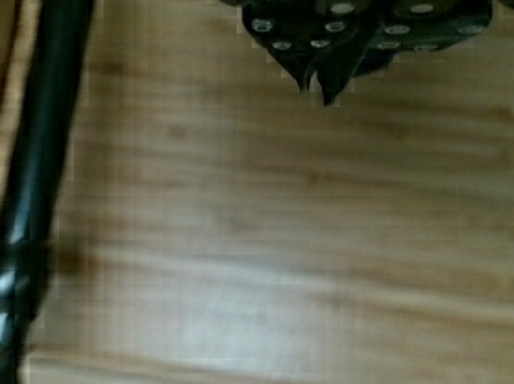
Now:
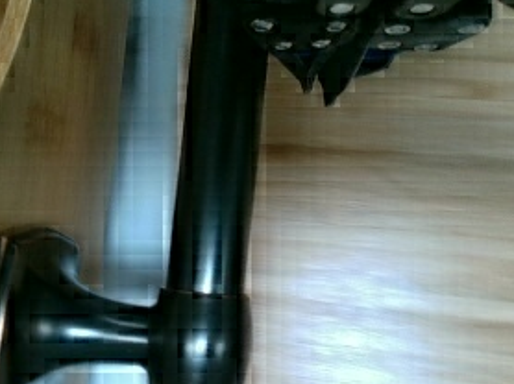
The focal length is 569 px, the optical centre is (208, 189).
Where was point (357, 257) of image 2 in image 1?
out of view
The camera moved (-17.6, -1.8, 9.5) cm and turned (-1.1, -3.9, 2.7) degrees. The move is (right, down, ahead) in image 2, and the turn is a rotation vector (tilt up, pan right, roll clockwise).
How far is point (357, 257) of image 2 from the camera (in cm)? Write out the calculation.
Same point in image 1: out of view, so can't triangulate
Estimated depth ≈ 21.2 cm
